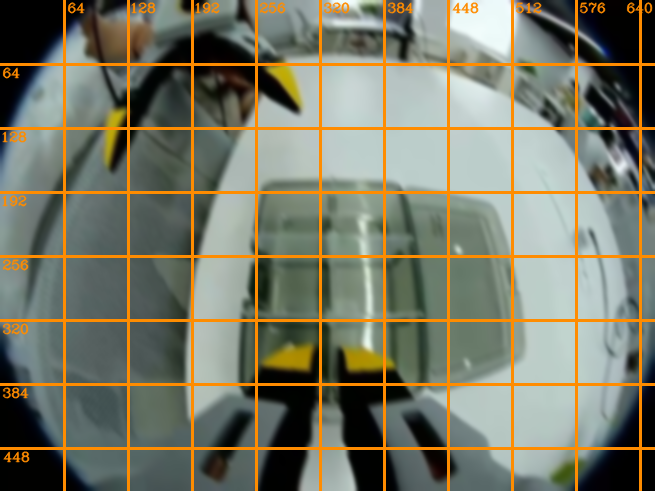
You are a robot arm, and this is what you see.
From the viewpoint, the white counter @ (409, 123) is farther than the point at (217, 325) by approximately 0.121 m.
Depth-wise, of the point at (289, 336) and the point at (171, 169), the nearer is the point at (289, 336).
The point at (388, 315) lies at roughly 0.158 m from the camera.
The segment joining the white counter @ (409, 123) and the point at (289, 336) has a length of 0.345 m.
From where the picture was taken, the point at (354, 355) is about 0.095 m away.
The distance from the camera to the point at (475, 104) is 0.360 m.
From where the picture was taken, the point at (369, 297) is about 0.178 m away.
